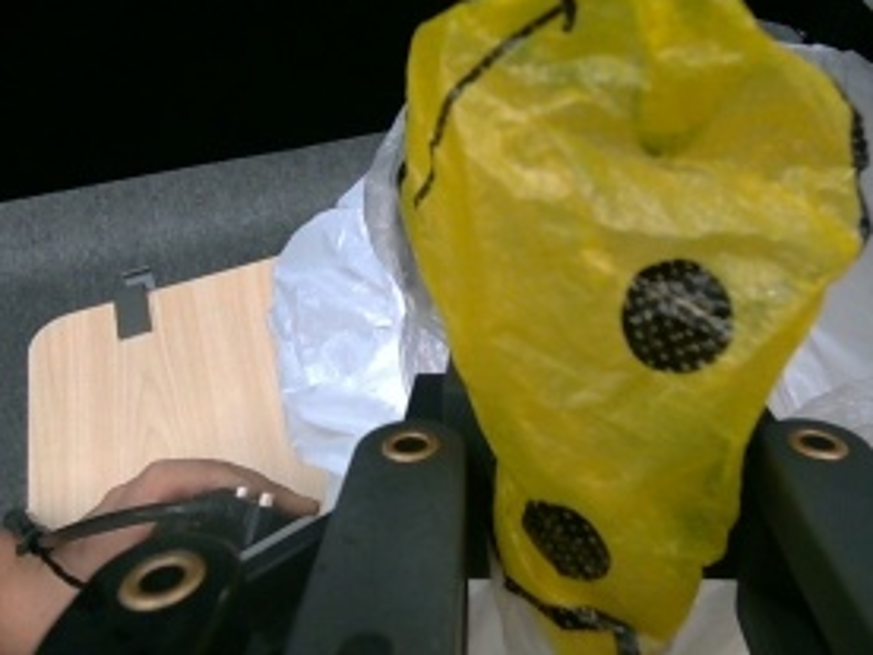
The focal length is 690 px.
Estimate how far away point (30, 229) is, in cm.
136.2
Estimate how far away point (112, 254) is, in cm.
132.5
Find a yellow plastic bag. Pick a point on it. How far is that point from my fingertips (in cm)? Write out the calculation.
Where the fingertips would meet: at (565, 330), depth: about 11.2 cm
Yellow plastic bag: at (631, 210), depth: about 6.2 cm
Forward = object depth - fingertip depth = 6.2 - 11.2 = -5.0 cm
Right of the fingertips: about 0.2 cm
Down from the fingertips: about -1.4 cm
Total distance = sqrt(forward^2 + right^2 + down^2) = sqrt((-5.0)^2 + 0.2^2 + (-1.4)^2) = 5.2 cm
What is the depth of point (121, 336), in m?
0.461
